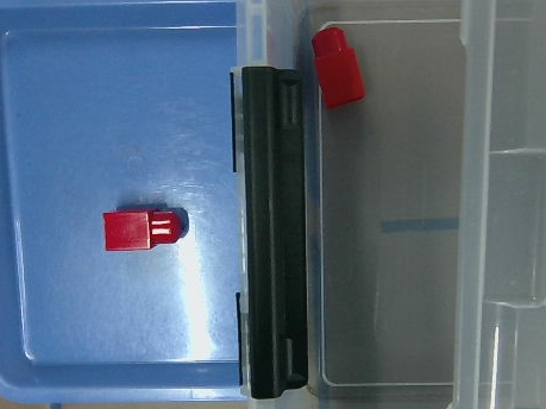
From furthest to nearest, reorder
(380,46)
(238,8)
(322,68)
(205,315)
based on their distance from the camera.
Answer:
(205,315) → (380,46) → (322,68) → (238,8)

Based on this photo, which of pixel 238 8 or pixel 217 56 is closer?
pixel 238 8

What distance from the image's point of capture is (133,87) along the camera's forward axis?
0.46m

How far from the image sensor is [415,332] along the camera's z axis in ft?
1.52

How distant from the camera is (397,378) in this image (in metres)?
0.47

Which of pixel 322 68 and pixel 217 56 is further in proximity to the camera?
pixel 217 56

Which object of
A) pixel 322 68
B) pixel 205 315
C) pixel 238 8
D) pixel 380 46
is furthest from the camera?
pixel 205 315

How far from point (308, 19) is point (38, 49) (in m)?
0.22

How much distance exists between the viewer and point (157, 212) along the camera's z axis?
1.489 feet

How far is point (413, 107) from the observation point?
44.9cm

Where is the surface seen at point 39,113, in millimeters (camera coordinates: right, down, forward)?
(-193, -75, 470)

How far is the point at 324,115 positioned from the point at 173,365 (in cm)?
25.0

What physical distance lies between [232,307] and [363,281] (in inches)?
4.51

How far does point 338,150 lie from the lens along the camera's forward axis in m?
0.46

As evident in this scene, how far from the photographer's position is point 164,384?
18.19 inches

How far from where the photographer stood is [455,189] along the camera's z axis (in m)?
0.45

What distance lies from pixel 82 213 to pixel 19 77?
12.2cm

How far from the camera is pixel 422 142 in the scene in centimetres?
45.1

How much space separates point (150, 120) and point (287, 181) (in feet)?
0.68

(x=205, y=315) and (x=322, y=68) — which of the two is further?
(x=205, y=315)

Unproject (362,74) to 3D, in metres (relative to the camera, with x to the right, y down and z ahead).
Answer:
(0.073, -0.107, 0.449)

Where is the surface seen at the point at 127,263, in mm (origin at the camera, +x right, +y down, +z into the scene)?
(-124, 50, 477)

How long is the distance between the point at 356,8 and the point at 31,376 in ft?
1.34
